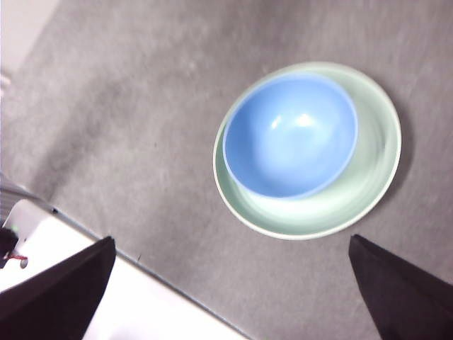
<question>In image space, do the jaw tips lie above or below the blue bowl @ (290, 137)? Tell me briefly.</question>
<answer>In the photo, the jaw tips are below the blue bowl @ (290, 137).</answer>
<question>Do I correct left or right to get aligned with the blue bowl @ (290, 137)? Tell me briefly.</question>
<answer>The blue bowl @ (290, 137) is positioned to the gripper's right.</answer>
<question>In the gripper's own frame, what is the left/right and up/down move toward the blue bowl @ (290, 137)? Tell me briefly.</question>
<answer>Shift 69 mm to the right and 30 mm down.</answer>
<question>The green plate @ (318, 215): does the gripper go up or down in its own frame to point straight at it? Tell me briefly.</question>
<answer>Move the gripper down.</answer>
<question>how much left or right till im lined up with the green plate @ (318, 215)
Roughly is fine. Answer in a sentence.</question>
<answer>I need to move sideways to line up with the green plate @ (318, 215), and the move is 88 mm to the right.</answer>
